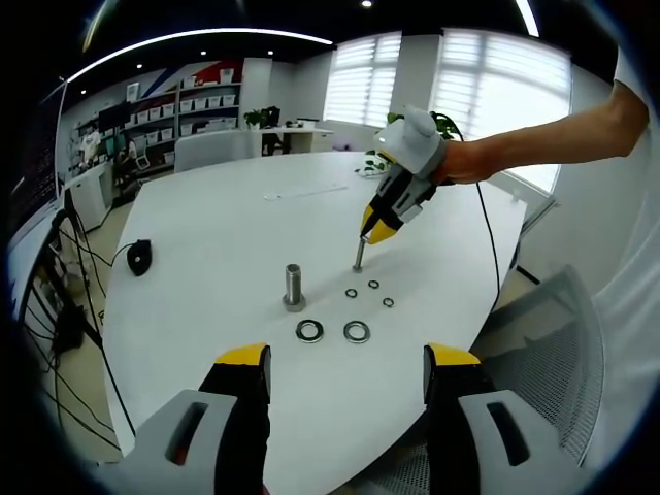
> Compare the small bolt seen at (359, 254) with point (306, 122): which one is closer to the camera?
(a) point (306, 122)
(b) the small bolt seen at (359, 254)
b
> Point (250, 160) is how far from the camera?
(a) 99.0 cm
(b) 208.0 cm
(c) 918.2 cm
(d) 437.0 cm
a
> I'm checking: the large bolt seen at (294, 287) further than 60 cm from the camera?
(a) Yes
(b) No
b
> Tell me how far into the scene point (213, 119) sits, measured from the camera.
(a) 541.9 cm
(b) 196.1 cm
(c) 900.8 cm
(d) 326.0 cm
d
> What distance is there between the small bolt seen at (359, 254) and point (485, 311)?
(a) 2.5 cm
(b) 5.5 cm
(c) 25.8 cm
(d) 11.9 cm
c
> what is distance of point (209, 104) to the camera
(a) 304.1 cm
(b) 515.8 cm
a
